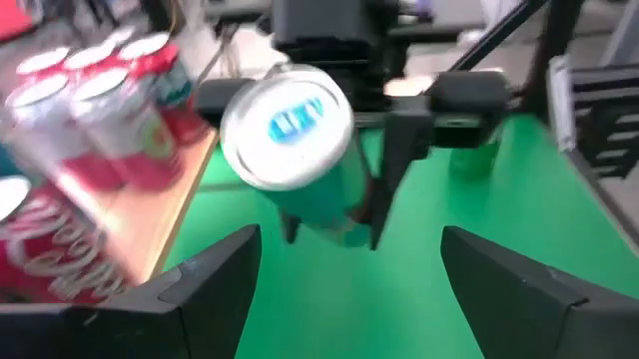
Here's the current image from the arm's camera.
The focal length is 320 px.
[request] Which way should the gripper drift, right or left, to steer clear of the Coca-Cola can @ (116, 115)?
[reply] right
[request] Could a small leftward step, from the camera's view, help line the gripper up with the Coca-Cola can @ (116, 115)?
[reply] yes
